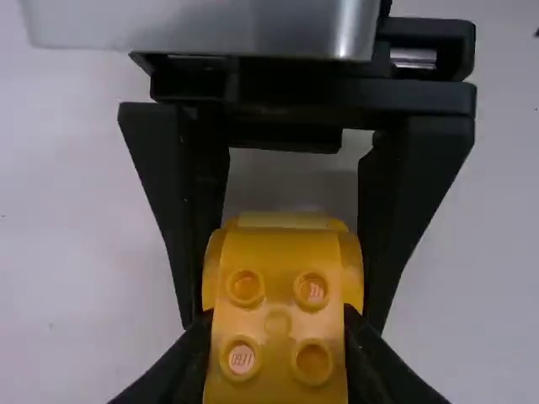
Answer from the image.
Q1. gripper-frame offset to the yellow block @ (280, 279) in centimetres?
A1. right: 0.0cm / up: 1.9cm / back: 0.3cm

